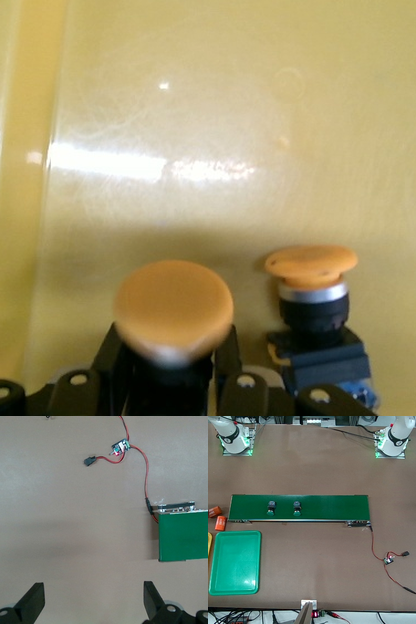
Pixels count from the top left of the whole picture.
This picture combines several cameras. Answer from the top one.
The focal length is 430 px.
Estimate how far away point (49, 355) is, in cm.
19.2
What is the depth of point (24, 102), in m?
0.179
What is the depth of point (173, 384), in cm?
13.3
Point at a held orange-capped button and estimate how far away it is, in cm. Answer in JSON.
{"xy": [174, 310], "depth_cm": 13.6}
